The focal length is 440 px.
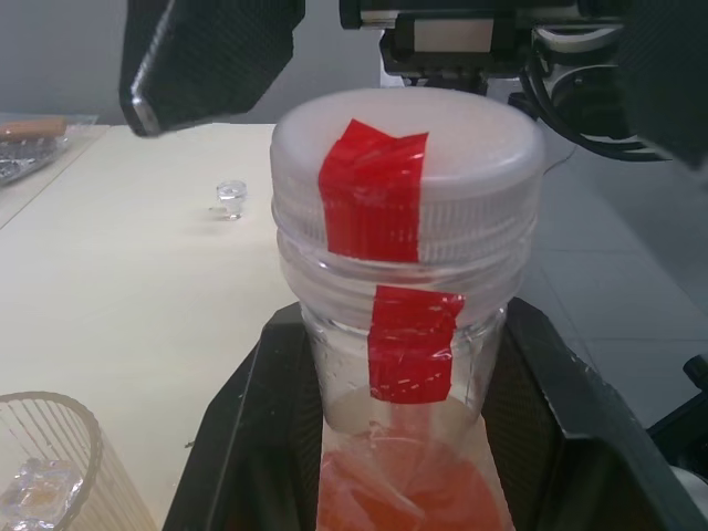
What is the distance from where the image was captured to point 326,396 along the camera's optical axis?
0.073 meters

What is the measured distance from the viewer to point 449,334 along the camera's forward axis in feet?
0.198

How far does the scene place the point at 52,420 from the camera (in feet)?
0.495

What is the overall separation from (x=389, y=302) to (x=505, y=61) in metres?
0.088

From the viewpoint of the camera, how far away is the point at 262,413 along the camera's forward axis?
0.059 metres

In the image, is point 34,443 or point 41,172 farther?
point 41,172

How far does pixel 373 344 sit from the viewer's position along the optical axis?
0.062 meters

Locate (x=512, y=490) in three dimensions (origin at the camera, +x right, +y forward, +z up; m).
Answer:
(0.025, 0.068, -0.035)

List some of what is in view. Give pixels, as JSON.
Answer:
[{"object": "white cap", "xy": [408, 167]}]

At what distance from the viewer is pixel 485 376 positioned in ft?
0.235

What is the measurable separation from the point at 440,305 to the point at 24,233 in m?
0.453

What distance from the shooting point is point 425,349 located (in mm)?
61

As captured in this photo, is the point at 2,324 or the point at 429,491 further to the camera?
the point at 2,324

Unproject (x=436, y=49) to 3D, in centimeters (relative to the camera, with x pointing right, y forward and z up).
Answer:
(2.1, 11.1, 5.5)

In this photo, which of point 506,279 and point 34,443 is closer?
point 506,279

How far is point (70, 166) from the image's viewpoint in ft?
1.634

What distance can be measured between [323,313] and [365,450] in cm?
2.9

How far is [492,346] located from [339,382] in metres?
0.025
